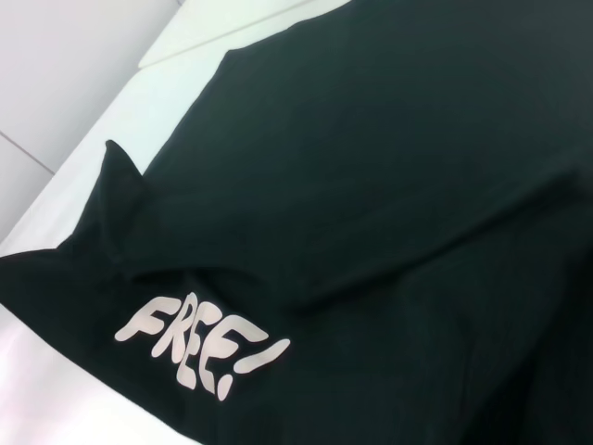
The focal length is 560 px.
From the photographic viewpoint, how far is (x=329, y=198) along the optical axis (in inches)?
15.04

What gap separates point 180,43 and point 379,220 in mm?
674

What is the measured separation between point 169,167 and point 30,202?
1.500ft

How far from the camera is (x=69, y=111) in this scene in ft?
3.19

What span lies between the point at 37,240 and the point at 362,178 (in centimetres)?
53.8

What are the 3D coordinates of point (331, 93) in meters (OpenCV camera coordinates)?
(0.025, -0.111, 0.475)

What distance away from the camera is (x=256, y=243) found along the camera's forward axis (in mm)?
398

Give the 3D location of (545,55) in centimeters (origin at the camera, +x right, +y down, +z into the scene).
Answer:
(14.6, -10.2, 34.1)

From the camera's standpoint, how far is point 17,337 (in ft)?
1.94

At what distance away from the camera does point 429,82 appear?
1.302 feet

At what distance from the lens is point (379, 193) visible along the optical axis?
35.8 centimetres

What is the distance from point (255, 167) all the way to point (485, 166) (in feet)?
0.71

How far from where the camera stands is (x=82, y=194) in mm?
745

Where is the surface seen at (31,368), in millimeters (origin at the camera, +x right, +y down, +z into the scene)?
(-249, 133, 524)

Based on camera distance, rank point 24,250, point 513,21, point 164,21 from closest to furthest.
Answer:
point 513,21 → point 24,250 → point 164,21

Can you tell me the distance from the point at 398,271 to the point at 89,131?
0.83m

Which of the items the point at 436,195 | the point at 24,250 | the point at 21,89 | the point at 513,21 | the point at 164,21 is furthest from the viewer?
the point at 164,21

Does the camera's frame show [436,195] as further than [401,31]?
No

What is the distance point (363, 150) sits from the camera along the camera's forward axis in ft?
1.30

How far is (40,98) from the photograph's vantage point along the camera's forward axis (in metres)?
0.94

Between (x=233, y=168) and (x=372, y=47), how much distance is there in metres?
0.16

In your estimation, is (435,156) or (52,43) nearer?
(435,156)

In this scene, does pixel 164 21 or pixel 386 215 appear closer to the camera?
pixel 386 215
